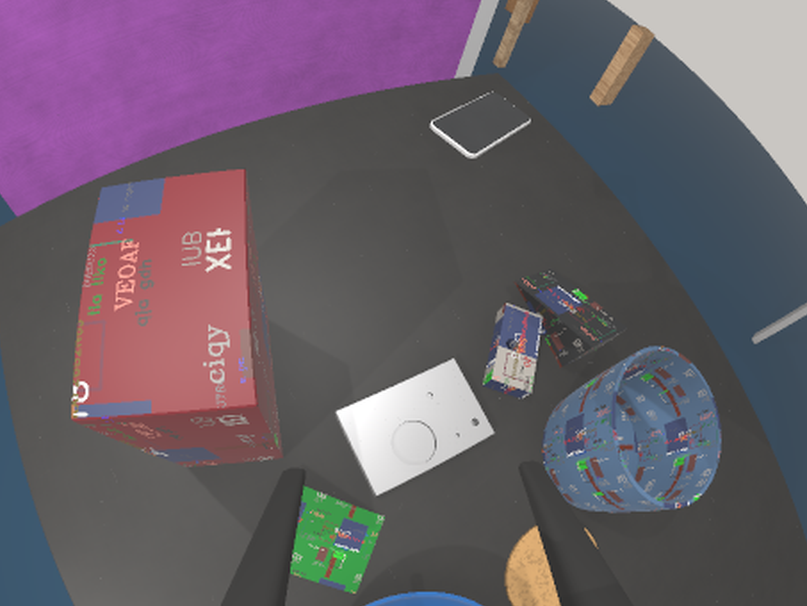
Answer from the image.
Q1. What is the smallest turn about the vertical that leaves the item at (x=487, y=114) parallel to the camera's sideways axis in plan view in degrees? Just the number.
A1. 46

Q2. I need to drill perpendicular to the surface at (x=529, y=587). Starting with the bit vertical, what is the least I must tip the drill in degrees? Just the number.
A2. 0

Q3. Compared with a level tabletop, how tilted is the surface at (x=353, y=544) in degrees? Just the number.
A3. 12

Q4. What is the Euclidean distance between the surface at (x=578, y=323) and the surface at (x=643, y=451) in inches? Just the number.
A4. 6.1

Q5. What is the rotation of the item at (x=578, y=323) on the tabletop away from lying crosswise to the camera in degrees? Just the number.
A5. 65

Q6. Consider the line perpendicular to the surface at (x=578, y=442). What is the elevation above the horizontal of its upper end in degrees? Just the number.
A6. 2

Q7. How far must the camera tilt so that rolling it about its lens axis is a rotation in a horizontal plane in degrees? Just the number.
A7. 30

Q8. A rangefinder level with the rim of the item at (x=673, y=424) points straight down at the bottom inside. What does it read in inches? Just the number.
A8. 4.2

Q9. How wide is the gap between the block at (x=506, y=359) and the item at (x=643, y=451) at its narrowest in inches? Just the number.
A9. 1.3

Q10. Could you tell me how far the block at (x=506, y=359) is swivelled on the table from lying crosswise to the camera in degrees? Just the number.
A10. 74

